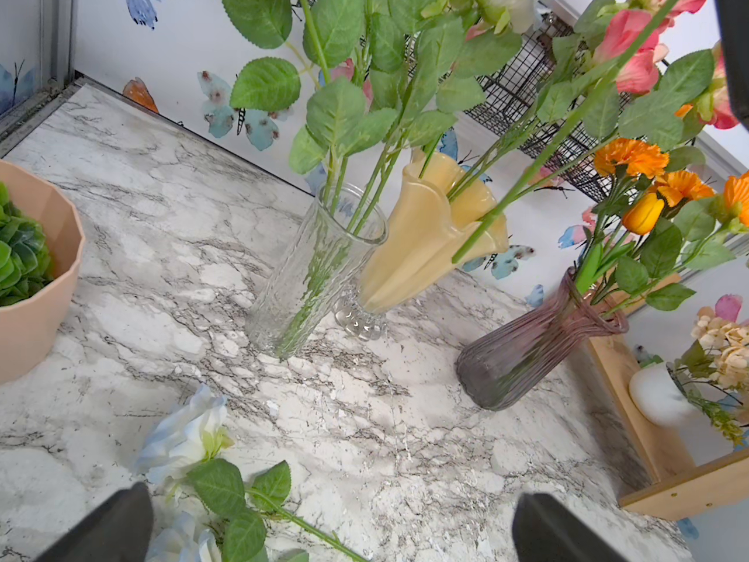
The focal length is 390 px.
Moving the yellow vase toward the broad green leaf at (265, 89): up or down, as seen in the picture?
up
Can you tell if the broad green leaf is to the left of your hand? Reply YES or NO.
YES
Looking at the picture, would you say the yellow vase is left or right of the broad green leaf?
right
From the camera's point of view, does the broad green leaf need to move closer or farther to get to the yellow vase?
farther
